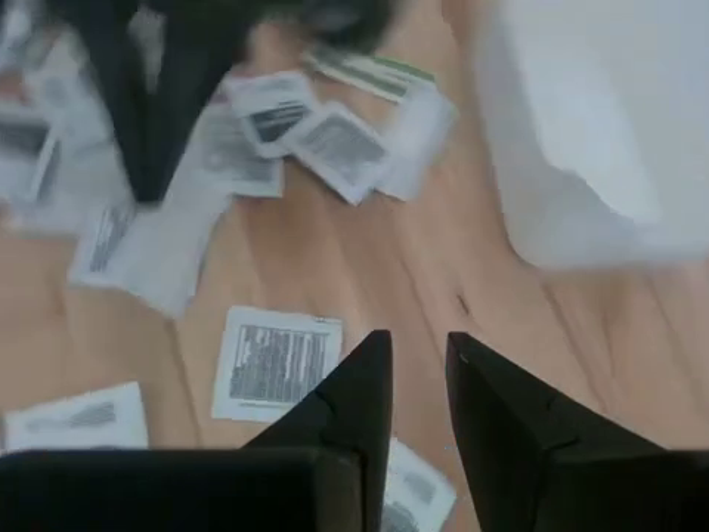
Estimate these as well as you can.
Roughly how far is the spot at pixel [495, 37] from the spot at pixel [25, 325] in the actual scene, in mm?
281
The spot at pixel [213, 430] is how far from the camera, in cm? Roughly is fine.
21
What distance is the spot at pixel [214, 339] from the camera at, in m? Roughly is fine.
0.23
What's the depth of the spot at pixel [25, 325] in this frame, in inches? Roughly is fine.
8
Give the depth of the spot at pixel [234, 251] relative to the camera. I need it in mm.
244
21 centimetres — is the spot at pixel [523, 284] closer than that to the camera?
Nope.
